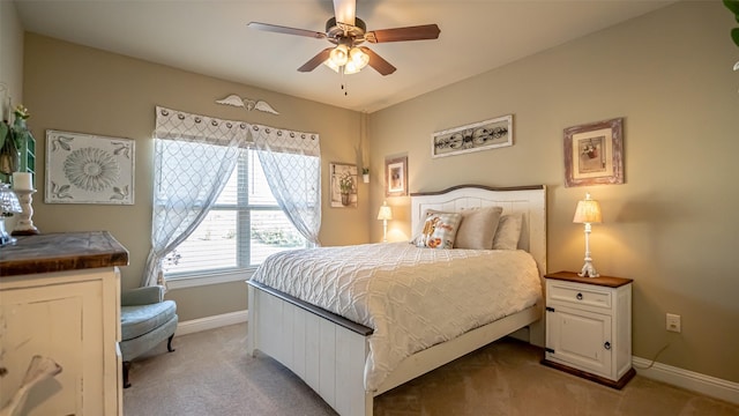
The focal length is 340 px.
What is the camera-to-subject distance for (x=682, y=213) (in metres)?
2.33

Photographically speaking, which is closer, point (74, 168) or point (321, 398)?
point (321, 398)

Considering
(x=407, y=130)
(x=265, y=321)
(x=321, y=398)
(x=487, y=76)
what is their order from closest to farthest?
1. (x=321, y=398)
2. (x=265, y=321)
3. (x=487, y=76)
4. (x=407, y=130)

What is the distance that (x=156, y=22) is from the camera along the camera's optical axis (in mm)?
2600

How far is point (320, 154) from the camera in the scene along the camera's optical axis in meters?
4.45

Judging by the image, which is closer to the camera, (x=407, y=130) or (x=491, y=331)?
(x=491, y=331)

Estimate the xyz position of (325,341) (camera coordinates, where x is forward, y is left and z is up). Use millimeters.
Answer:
(2025, 268, -803)

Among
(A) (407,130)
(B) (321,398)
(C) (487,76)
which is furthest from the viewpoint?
(A) (407,130)

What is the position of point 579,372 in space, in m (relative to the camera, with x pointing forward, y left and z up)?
(2.44, -1.52, -1.19)

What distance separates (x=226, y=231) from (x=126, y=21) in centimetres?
210

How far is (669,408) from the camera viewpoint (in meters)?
2.07

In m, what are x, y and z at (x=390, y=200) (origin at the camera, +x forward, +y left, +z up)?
(4.62, -0.29, 0.10)

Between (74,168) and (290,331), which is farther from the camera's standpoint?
(74,168)

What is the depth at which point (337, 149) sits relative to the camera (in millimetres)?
4660

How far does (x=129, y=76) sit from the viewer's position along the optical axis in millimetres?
3174

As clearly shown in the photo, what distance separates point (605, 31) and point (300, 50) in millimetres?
2536

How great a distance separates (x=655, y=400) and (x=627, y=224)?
1.19 m

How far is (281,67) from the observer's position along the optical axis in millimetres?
3398

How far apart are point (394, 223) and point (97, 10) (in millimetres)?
3540

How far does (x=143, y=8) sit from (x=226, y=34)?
568 mm

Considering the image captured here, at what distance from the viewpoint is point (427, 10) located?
2.46 m

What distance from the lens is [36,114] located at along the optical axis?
2.77 m

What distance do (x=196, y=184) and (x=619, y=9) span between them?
12.9ft
